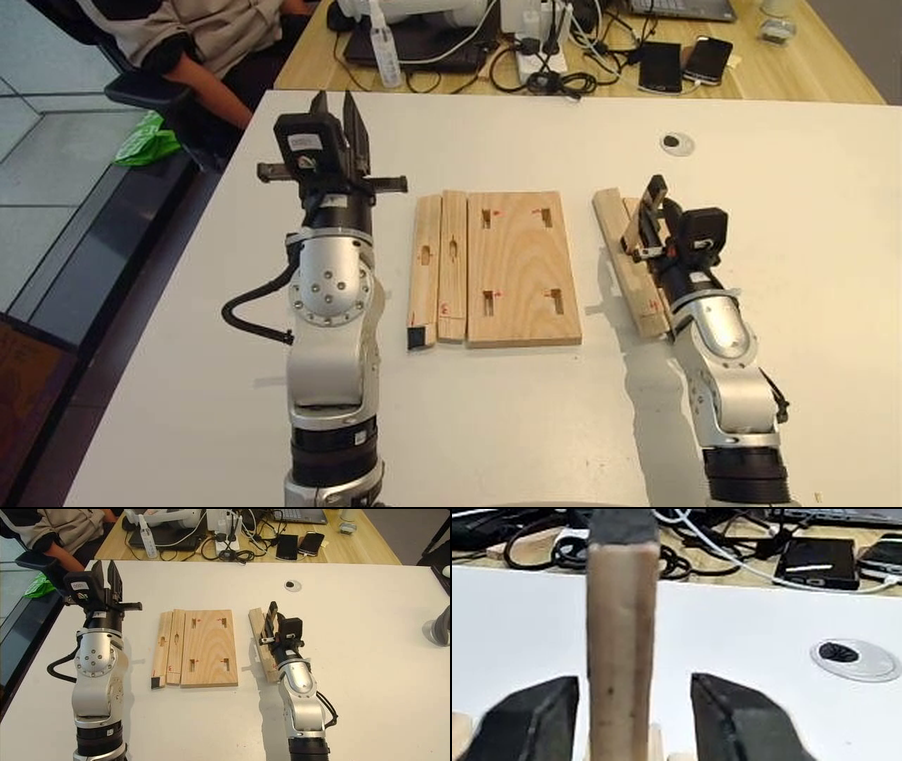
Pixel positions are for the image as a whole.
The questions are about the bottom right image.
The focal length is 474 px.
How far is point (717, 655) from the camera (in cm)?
33.2
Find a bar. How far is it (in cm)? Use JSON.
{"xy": [622, 590], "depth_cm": 7.9}
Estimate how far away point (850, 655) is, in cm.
33.5
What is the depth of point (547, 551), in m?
0.55
